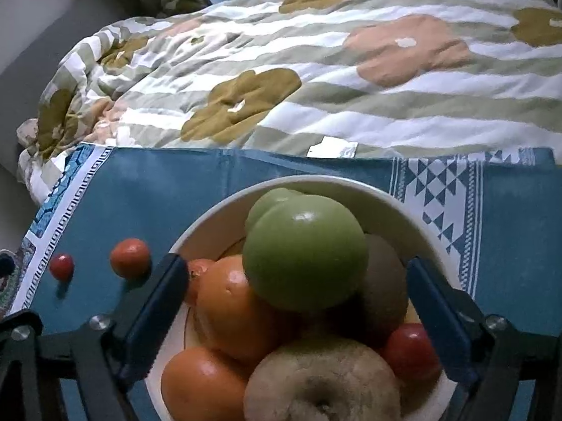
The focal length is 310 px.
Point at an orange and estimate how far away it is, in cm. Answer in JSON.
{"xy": [203, 385], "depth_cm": 12.6}
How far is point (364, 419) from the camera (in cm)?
8.9
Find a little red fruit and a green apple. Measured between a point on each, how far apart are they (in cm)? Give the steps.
Little red fruit: at (409, 355), depth ≈ 11.4 cm
Green apple: at (306, 246), depth ≈ 11.6 cm
Difference across the image ≈ 7.1 cm
Depth difference = 11.6 - 11.4 = 0.2 cm
Total distance = √(difference across the image² + depth difference²) = √(7.1² + 0.2²) = 7.1 cm
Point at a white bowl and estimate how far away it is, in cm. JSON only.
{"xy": [217, 230], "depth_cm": 21.7}
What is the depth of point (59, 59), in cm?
111.0
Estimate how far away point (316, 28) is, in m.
0.770
